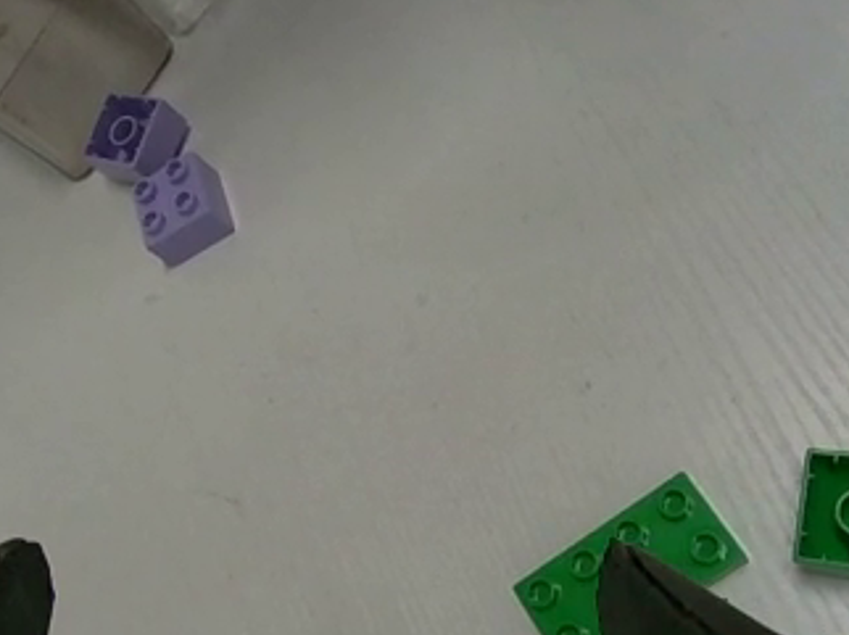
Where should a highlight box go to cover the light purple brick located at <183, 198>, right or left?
left

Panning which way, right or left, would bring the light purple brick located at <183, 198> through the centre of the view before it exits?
left

